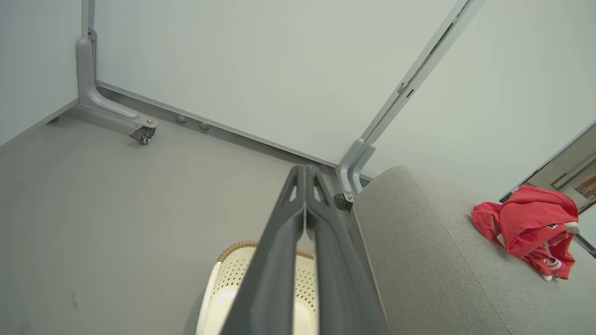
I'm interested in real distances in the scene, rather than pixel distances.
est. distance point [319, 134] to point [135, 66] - 65.5 cm
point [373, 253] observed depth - 60.6 cm
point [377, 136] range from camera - 94.0 cm
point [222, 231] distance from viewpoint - 61.4 cm
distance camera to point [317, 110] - 84.9 cm
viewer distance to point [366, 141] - 95.3 cm
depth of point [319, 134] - 91.1 cm
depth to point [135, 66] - 69.4 cm
